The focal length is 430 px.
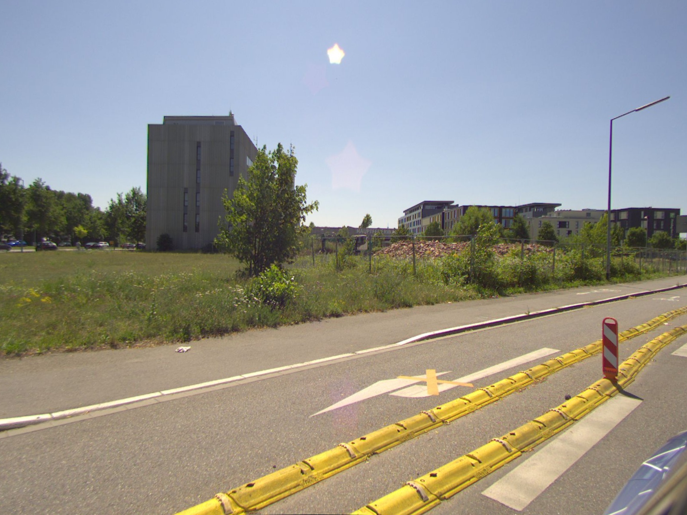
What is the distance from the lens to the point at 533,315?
1076 cm

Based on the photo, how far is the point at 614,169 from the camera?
2306 cm

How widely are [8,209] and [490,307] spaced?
5802 cm

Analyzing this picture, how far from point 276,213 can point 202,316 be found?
9.17m

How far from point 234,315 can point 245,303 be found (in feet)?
2.71

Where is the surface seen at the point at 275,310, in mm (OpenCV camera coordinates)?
(-1346, 999, 8271)

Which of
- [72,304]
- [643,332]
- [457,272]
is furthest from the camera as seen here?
[457,272]

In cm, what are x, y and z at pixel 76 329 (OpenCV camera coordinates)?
(-402, 105, 616)

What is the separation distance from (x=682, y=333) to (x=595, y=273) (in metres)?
15.4

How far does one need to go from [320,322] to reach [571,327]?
17.0 ft

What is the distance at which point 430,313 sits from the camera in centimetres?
1006

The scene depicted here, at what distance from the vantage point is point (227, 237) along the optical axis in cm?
1632

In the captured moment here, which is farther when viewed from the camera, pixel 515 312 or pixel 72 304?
pixel 515 312

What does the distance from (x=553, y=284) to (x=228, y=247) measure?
44.1 ft

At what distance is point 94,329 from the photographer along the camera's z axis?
20.5ft

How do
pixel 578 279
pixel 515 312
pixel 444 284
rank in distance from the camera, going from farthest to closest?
pixel 578 279, pixel 444 284, pixel 515 312

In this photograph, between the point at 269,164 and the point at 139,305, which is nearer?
the point at 139,305

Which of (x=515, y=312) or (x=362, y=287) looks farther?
(x=362, y=287)

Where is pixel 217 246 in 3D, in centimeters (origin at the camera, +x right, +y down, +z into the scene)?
(-478, -41, 1582)

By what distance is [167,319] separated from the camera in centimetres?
731

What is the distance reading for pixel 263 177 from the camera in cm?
1588

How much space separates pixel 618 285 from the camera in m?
21.5

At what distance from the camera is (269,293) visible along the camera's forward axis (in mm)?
8832
